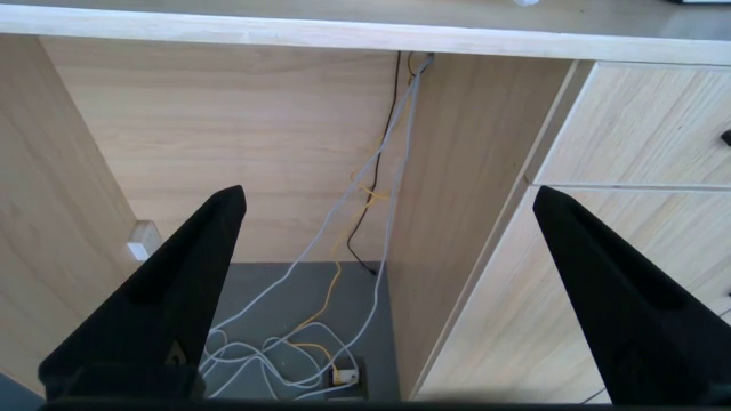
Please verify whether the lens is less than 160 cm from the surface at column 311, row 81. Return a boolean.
true

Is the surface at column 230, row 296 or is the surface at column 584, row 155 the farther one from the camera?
surface at column 230, row 296

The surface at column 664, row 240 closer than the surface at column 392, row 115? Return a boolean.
true

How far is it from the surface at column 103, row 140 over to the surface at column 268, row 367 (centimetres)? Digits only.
68.8

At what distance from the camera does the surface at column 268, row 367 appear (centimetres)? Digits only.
101.7

